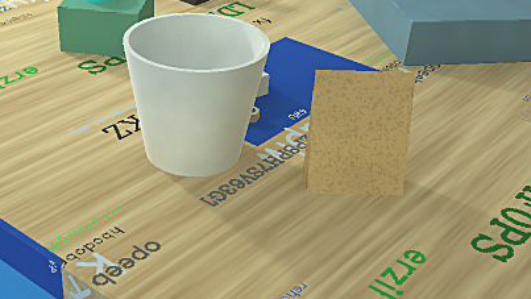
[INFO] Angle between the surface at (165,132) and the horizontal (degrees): 80
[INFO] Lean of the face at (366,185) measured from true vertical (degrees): 18
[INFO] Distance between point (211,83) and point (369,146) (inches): 4
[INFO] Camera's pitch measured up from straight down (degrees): 59
